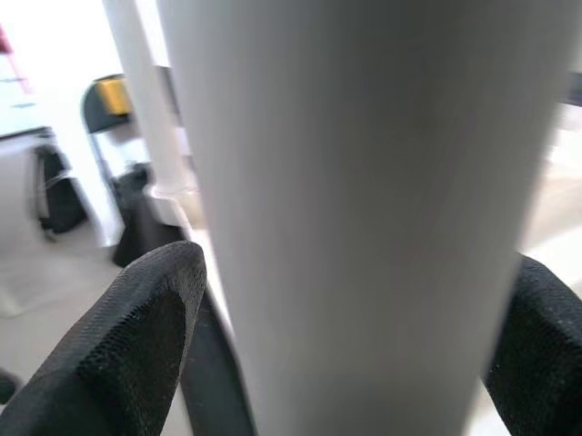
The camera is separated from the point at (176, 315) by 0.08 m.
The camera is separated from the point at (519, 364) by 0.07 m.
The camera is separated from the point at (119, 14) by 0.35 m.
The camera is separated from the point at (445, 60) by 0.04 m.
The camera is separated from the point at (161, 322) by 0.07 m.
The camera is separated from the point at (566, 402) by 0.06 m.
